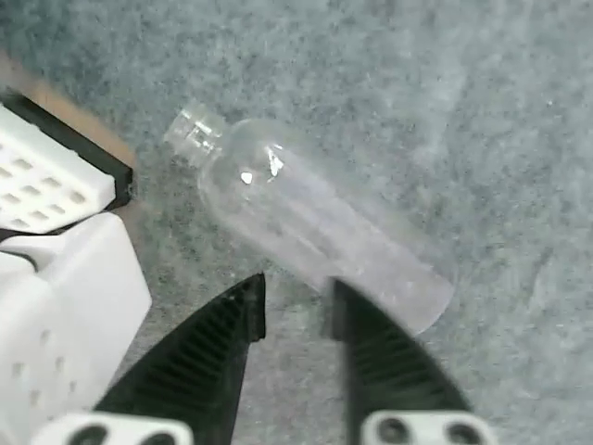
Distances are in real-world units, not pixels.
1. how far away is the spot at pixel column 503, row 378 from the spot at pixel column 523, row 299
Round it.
roughly 5cm
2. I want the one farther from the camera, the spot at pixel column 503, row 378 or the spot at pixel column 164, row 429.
the spot at pixel column 503, row 378
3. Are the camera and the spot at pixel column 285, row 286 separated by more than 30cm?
no
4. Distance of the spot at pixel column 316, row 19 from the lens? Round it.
roughly 15cm
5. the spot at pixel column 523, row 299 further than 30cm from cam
no
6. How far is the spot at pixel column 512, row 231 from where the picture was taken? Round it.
roughly 18cm
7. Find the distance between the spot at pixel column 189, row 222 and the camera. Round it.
roughly 18cm
